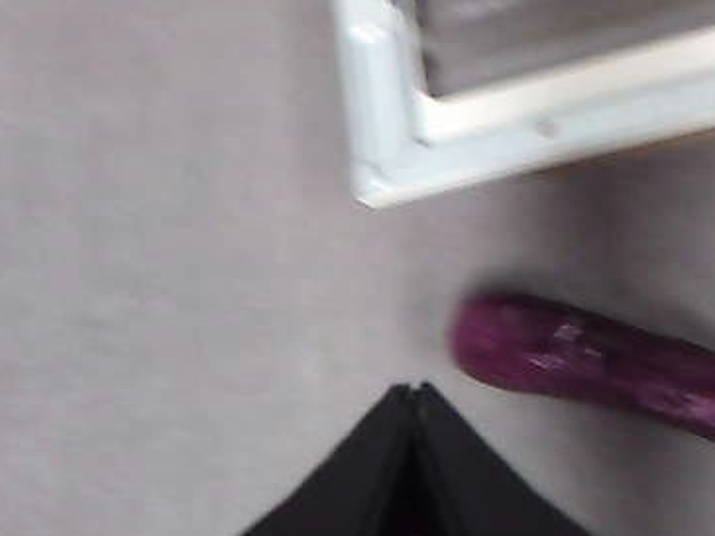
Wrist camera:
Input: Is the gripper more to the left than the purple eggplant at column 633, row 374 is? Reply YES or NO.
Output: YES
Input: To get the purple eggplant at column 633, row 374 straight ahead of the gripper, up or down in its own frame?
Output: Shift down.
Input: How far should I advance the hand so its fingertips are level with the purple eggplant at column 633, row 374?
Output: 0.205 m ahead.
